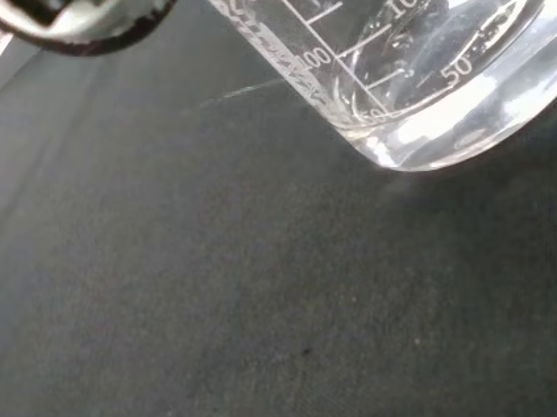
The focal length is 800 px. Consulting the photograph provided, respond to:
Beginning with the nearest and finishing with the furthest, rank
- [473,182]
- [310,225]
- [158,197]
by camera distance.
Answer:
1. [473,182]
2. [310,225]
3. [158,197]

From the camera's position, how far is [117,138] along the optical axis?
0.334m

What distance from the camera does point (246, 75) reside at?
0.903 feet

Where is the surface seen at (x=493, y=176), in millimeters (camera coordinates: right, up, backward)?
(41, 6, -154)

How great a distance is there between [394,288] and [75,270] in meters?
0.155

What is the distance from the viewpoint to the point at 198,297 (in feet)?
0.677

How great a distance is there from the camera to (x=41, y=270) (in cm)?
30.3

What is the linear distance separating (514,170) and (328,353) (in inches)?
1.96

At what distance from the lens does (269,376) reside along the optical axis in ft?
0.543

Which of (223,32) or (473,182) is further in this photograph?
(223,32)

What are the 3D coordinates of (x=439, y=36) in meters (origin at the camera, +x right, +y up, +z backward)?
(0.029, 0.032, -0.149)

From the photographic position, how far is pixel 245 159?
236 mm

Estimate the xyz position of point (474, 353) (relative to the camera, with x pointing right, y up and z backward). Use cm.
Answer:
(3.2, -2.4, -13.1)

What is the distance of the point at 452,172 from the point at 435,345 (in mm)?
41

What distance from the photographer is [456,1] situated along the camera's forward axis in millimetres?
148

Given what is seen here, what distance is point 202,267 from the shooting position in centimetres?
21.5

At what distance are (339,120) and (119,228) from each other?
130mm

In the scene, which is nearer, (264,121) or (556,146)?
(556,146)

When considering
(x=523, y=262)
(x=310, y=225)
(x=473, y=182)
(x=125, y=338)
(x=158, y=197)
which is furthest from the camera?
(x=158, y=197)

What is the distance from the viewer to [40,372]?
248 mm

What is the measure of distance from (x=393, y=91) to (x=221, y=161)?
0.102 meters

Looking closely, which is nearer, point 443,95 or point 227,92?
point 443,95
